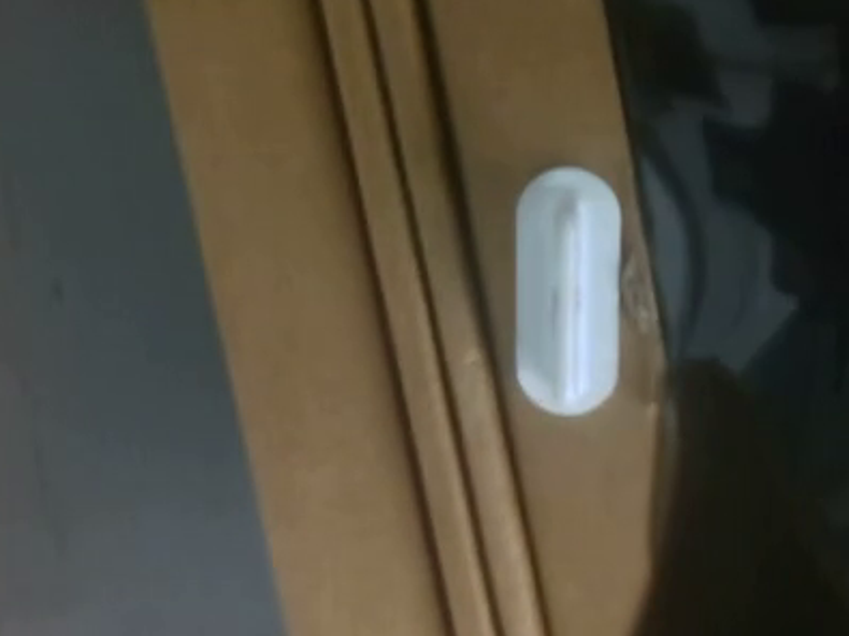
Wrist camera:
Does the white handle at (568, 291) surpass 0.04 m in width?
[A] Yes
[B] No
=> [B]
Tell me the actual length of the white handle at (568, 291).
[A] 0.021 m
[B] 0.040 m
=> [B]
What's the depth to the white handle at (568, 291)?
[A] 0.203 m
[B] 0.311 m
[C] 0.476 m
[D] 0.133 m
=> [A]
